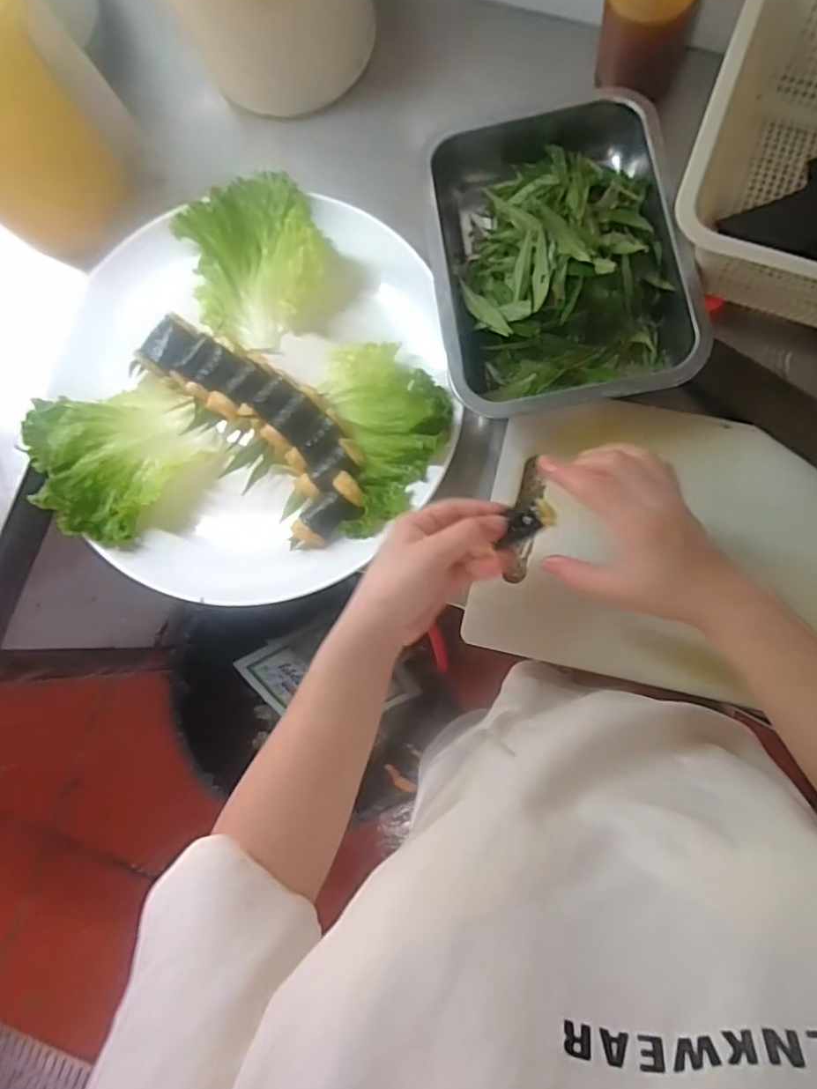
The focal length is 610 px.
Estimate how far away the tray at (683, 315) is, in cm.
47.7
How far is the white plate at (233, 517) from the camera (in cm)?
50.3
